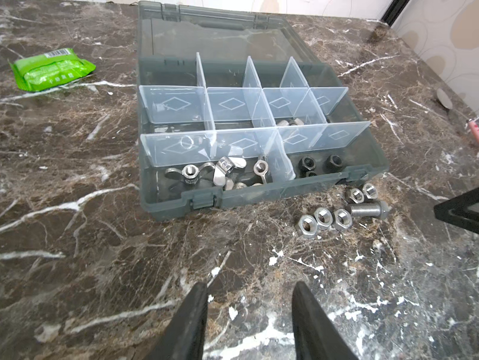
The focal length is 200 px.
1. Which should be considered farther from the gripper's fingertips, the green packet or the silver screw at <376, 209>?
The green packet
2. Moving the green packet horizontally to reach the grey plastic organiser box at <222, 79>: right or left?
Right
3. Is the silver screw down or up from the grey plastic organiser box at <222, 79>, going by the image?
Down
